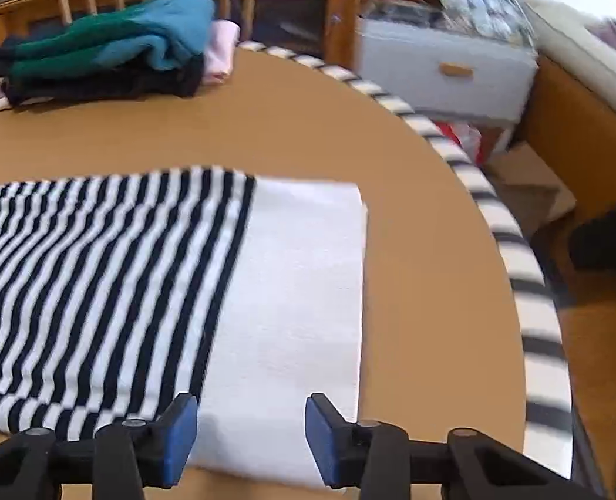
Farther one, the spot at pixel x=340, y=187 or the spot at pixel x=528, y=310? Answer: The spot at pixel x=340, y=187.
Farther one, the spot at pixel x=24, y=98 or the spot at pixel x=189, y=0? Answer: The spot at pixel x=189, y=0.
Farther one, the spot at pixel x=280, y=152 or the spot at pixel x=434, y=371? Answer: The spot at pixel x=280, y=152.
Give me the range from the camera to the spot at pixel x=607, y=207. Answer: Roughly 0.936 meters.
